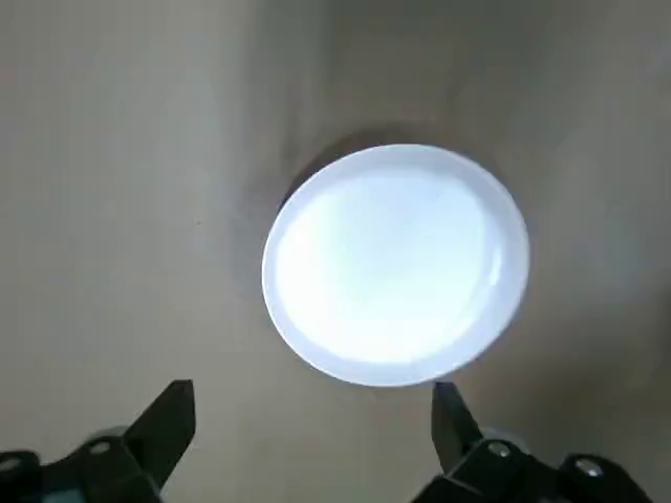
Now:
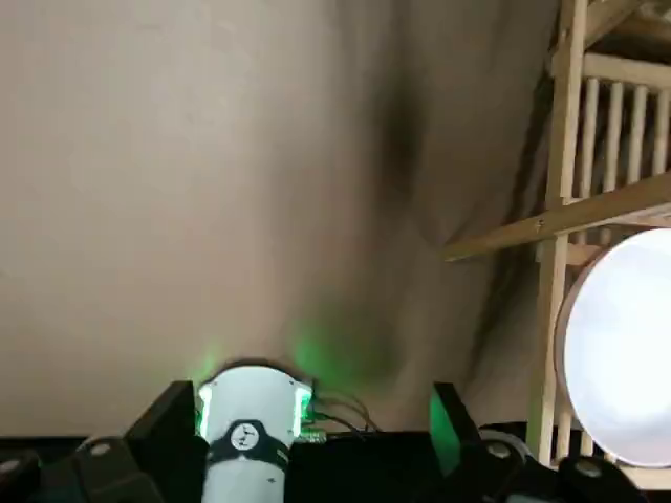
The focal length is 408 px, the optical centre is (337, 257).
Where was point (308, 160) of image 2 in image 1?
[594, 364]
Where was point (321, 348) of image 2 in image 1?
out of view
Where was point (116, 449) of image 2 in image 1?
on the gripper
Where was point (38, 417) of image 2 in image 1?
out of view
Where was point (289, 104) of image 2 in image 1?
[598, 302]
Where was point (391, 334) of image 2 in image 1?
out of view
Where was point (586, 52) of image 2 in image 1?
out of view
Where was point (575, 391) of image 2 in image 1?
out of view
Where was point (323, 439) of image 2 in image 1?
out of view
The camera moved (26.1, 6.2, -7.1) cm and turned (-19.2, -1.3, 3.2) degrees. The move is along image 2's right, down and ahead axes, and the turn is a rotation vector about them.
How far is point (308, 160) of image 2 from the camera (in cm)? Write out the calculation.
Same point in image 1: (594, 364)
Lens distortion: small
Corrected for the turn = (594, 364) rotated by (19.2, 1.3, -3.2) degrees = (602, 211)
Parallax in x = 602 - 308 = 294 px
Pixels from centre = 602 - 337 = 265 px
Depth = (focal length * move right - pixels from centre * move ahead) / parallax = (408 * 26.1 - 265 * (-7.1)) / 294 = (10648.8 - (-1881.5)) / 294 = 12530.3 / 294 = 42.6 cm
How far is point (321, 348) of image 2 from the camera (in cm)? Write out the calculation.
Same point in image 1: out of view, so can't triangulate
Estimated depth ~ 63.4 cm
